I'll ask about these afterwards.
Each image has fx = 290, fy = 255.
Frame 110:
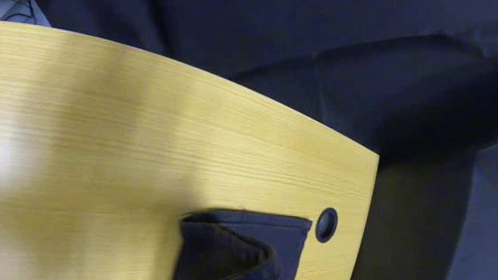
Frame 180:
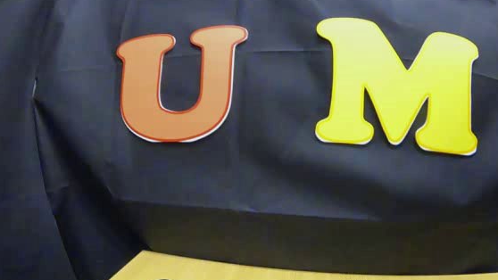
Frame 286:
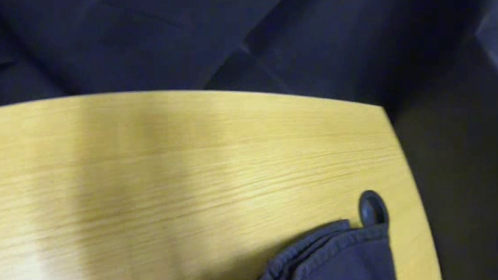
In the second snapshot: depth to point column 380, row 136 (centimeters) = 51
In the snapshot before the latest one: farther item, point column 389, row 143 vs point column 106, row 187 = point column 106, row 187
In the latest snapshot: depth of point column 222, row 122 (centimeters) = 23
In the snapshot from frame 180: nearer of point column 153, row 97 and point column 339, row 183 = point column 339, row 183
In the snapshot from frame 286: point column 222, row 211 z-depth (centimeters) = 19
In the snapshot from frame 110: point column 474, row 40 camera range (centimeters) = 39
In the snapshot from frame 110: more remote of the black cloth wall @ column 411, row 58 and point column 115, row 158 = black cloth wall @ column 411, row 58
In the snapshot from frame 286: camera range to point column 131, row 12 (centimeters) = 41
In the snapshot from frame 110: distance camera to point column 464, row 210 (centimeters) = 32
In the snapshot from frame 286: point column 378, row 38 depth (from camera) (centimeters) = 39
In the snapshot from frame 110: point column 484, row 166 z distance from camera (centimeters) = 31
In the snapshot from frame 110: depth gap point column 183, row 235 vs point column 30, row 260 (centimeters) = 9
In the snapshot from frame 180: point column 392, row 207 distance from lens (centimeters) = 52
